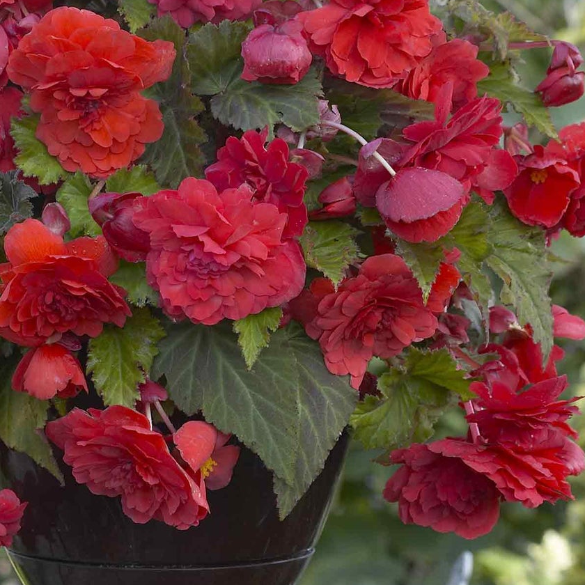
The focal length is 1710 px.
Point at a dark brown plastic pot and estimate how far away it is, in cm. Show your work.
Position in the image: (158, 550)
Opposite edges: (16, 538), (318, 535)
Size in pixels = √((318 - 16)² + (538 - 535)²) = 302 px
True size ≈ 20.7 cm
Depth = focal length · true size / size in pixels = 1710 · 20.7 / 302 = 117.2 cm
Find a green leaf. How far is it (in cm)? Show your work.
Position in the image: (261, 397)
Opposite edges: (166, 337), (333, 446)
Size in pixels = √((333 - 166)² + (446 - 337)²) = 199 px
True size ≈ 12.8 cm
Depth = focal length · true size / size in pixels = 1710 · 12.8 / 199 = 110.0 cm
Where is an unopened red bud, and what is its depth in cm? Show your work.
Position in the image: (121, 224)
Opposite edges: (105, 193), (140, 260)
Size in pixels = √((140 - 105)² + (260 - 193)²) = 76 px
True size ≈ 4.7 cm
Depth = focal length · true size / size in pixels = 1710 · 4.7 / 76 = 105.8 cm
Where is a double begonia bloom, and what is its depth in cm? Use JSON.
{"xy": [370, 8], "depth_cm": 110.6}
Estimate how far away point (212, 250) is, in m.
1.029
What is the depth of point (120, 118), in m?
1.081
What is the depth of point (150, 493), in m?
1.075
